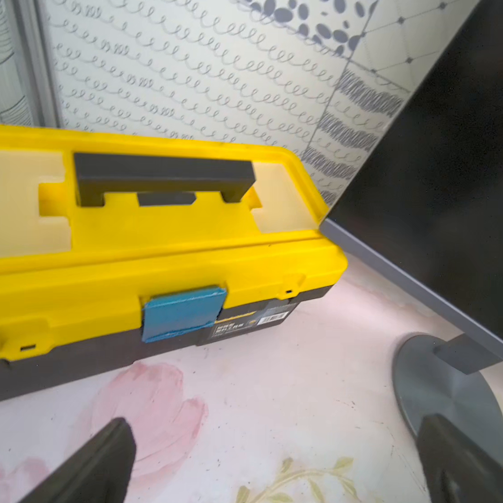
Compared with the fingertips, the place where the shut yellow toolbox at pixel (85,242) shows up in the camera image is higher.
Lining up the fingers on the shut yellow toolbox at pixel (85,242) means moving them 132 mm to the left and 6 mm up.
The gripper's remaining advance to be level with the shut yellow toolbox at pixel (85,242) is 128 mm.
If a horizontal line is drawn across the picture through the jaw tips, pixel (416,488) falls below it.
